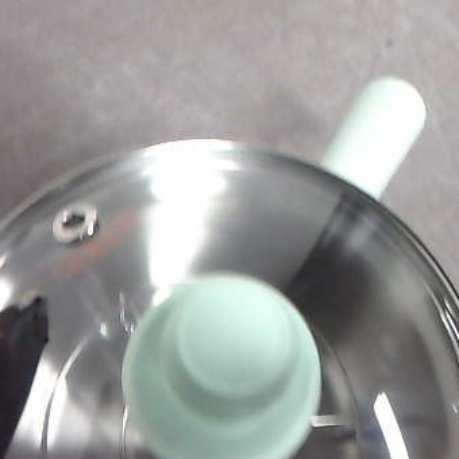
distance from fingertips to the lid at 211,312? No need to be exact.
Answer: about 2 centimeters
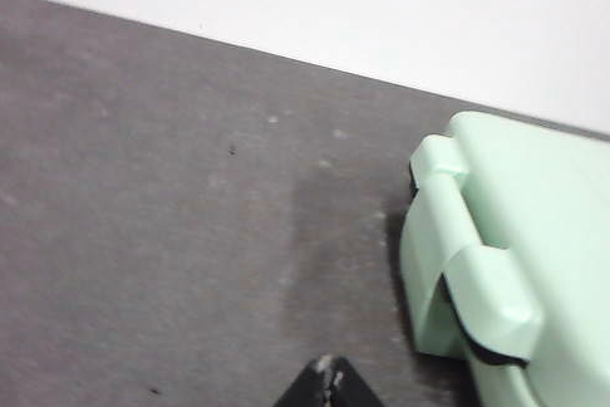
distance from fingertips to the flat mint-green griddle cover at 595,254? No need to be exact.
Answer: about 18 centimeters
